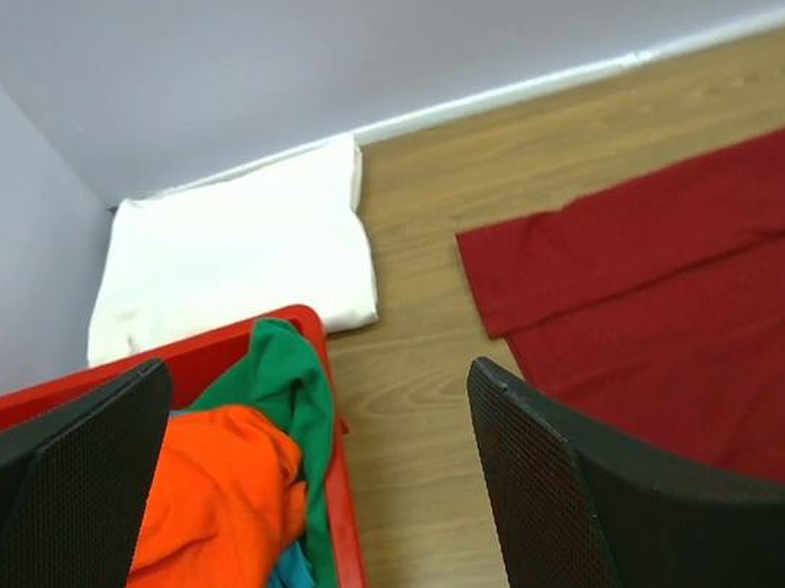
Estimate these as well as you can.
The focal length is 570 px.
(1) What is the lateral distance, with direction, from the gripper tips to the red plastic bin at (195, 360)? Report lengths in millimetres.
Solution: 99 millimetres to the left
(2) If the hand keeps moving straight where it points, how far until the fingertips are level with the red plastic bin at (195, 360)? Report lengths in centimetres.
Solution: 15.3 centimetres
